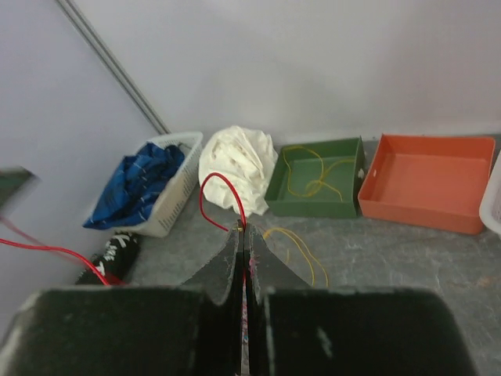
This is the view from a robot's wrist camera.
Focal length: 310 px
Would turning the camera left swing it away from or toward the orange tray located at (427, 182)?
away from
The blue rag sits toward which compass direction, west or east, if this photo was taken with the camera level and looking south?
east
